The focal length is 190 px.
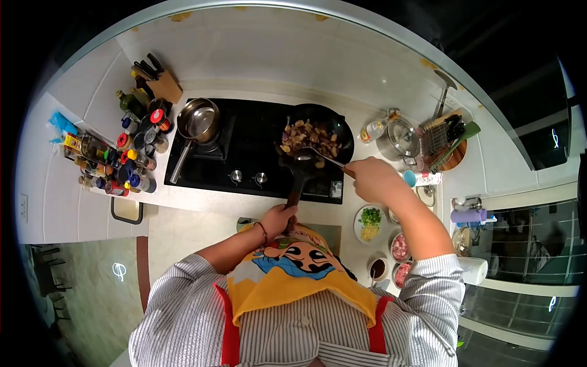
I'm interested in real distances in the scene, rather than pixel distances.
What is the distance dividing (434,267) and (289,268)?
27.7cm

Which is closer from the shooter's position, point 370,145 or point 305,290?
point 305,290

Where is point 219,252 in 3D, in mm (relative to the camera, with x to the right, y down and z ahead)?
(-194, 125, 383)

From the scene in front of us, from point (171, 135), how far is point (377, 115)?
3.405 feet

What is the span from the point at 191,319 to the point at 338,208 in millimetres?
719

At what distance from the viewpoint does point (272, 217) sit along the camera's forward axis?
1.507 ft

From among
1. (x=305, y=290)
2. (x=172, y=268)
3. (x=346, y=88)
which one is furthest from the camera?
(x=346, y=88)

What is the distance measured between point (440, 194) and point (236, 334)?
118.0 centimetres

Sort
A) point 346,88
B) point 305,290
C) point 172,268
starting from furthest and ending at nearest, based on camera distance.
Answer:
point 346,88 → point 172,268 → point 305,290

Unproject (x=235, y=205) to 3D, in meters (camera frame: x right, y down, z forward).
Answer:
(-0.276, 0.034, 0.714)

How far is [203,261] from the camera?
0.36 meters

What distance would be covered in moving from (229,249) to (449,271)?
46.3 cm

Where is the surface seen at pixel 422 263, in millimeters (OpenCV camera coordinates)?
(235, 134, 309)

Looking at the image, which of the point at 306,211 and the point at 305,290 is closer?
the point at 305,290

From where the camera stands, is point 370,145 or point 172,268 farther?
point 370,145

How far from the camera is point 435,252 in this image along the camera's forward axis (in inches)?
11.07

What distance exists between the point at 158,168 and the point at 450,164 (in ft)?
4.68

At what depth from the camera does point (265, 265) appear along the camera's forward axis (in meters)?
0.33

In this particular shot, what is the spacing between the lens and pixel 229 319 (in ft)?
0.59

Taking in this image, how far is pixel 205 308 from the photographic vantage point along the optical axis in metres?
0.20

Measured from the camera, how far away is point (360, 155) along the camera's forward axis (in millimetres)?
893

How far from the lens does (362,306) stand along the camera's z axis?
205 mm

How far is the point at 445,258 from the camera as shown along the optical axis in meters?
0.28
